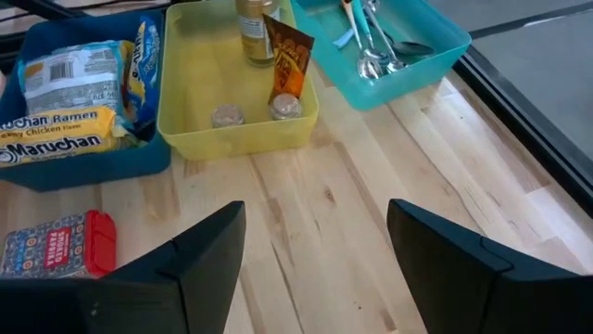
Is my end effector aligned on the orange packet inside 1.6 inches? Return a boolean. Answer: False
